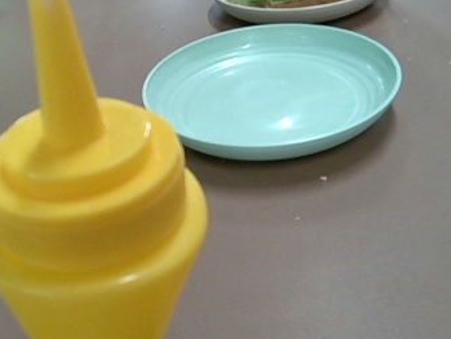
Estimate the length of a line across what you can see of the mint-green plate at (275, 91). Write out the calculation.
Physical span ≈ 19.3 cm
Opposite edges: (142, 92), (396, 92)
Apparent span = 396 - 142 = 254 px
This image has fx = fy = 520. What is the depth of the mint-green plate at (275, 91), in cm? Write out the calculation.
Depth = focal length * physical span / apparent span = 520 * 19.3 / 254 = 39.5 cm
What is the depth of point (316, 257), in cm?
28.8
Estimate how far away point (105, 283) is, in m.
0.088
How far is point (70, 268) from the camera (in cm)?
8.8
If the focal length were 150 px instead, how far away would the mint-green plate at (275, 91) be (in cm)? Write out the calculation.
Depth = focal length * physical span / apparent span = 150 * 19.3 / 254 = 11.4 cm
